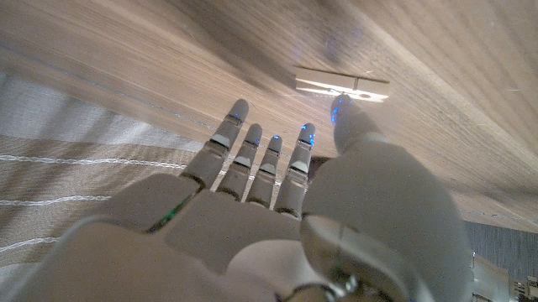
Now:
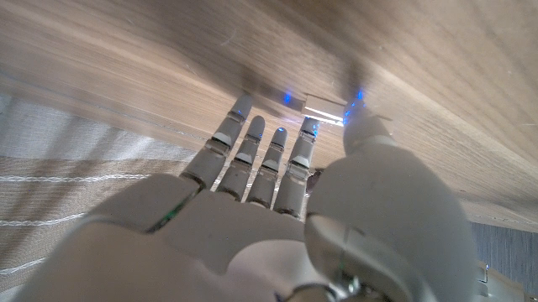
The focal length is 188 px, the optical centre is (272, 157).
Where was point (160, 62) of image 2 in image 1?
[158, 22]
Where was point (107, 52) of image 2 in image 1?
[105, 11]
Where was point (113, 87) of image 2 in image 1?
[110, 57]
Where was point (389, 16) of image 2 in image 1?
out of view
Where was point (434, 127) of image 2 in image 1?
[423, 97]
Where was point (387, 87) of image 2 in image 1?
[379, 47]
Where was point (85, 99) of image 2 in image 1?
[81, 74]
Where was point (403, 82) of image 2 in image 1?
[394, 40]
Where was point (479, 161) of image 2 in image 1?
[467, 139]
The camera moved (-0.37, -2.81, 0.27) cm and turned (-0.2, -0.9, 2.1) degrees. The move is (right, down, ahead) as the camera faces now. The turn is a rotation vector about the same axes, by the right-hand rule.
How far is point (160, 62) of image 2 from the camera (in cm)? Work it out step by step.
In image 1: (158, 22)
Lens distortion: small, but non-square pixels can throw off triangulation
Depth ≈ 15.3 cm
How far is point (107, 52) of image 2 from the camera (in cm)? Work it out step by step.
In image 1: (105, 11)
Lens distortion: small, but non-square pixels can throw off triangulation
Depth ≈ 16.0 cm
